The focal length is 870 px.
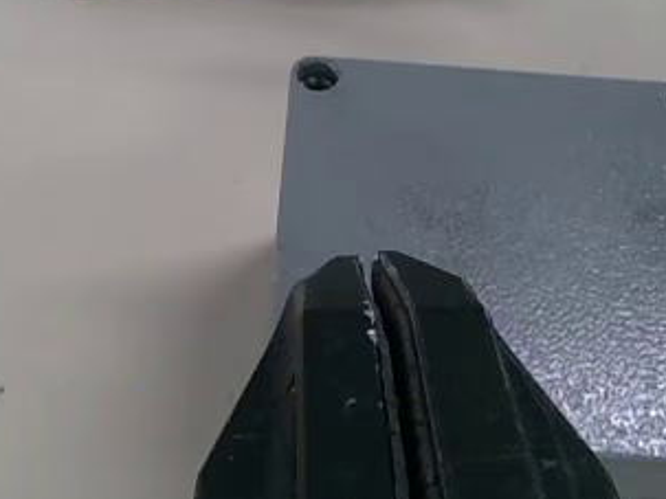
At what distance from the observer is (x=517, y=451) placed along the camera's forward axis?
64mm

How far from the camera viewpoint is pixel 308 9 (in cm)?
24.3

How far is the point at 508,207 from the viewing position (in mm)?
136

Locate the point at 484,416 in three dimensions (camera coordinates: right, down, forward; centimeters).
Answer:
(1.1, 1.3, 6.7)

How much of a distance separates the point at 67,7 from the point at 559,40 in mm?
139

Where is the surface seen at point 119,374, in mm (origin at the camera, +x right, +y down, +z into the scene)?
(-45, 26, 179)

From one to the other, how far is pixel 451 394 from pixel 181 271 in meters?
0.133

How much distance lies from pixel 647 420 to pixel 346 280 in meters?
0.056

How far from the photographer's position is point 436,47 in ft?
0.780

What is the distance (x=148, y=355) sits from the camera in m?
0.182

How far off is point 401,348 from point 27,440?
0.120m

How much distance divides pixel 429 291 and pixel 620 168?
0.242 feet

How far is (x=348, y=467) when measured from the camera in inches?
2.49

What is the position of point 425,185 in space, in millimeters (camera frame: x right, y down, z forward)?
(14, -10, 137)

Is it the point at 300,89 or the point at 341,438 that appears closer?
the point at 341,438

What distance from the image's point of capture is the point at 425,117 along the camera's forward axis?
145 mm

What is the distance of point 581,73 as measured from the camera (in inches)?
9.15

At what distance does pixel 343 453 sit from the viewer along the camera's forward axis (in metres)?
0.064

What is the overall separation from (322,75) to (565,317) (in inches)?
2.29
